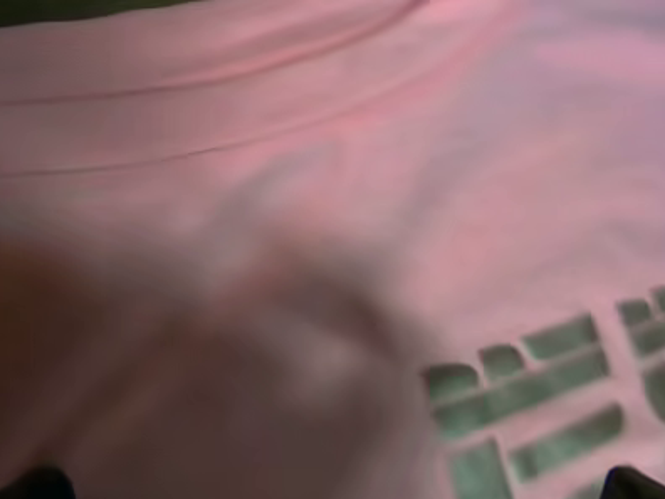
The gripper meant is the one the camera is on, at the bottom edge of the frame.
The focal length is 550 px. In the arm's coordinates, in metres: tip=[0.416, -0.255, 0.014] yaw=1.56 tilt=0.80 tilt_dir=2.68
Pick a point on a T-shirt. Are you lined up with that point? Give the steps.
T-shirt: at (331, 266)
Going straight down, the gripper lands at: (277, 486)
Gap right in the image ≈ 0.012 m
Gap up in the image ≈ 0.051 m
Image right, in the arm's axes = (cos(yaw), sin(yaw)) = (cos(1.56), sin(1.56)) = (0.011, 1.000)
Image up, in the arm's axes = (-sin(yaw), cos(yaw)) = (-1.000, 0.011)
Move = gap right · image right + gap up · image up = 0.012 · (0.011, 1.000) + 0.051 · (-1.000, 0.011) = (-0.051, 0.013) m
Target = tip + move = (0.416, -0.255) + (-0.051, 0.013) = (0.365, -0.242) m
Distance to move = √((-0.051)² + 0.013²) = 0.053 m
Lined up (within 0.02 m)? 0.053 ≥ 0.02, so no
